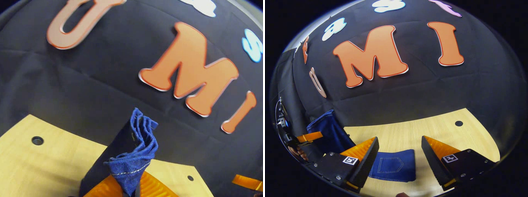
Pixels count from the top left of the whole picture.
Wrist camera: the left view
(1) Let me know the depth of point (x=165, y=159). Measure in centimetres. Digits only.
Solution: 67.0
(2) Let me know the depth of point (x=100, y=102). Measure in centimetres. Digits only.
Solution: 47.8
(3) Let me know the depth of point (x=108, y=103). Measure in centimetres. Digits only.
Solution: 47.9
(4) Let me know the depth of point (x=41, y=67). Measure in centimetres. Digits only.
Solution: 40.9
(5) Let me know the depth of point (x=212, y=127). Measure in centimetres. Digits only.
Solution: 53.8
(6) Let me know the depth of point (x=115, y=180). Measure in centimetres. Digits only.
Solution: 9.1
